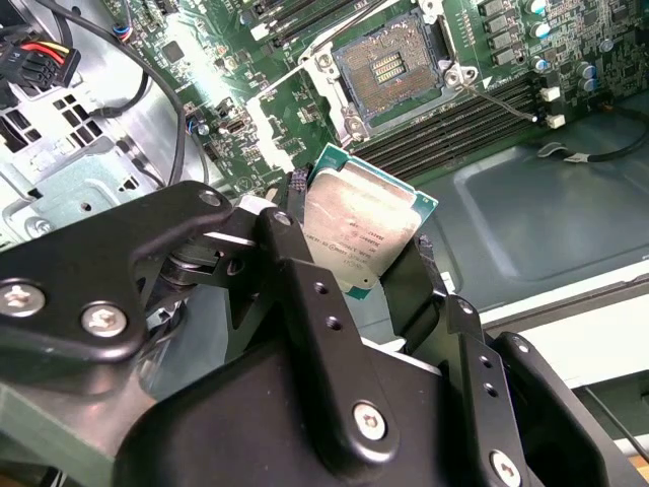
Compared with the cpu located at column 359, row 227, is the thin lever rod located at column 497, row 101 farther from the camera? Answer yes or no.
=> Yes.
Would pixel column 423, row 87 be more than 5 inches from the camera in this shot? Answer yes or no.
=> Yes.
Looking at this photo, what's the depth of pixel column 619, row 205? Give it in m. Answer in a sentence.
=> Pixel column 619, row 205 appears at a camera distance of 0.21 meters.
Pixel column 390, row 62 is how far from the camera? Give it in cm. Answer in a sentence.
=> The camera sees pixel column 390, row 62 at a depth of 26 centimeters.
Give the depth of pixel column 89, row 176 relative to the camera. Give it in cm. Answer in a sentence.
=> The range from the camera to pixel column 89, row 176 is 22 centimeters.
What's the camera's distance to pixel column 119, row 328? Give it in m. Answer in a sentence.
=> The z-distance from the camera to pixel column 119, row 328 is 0.06 meters.
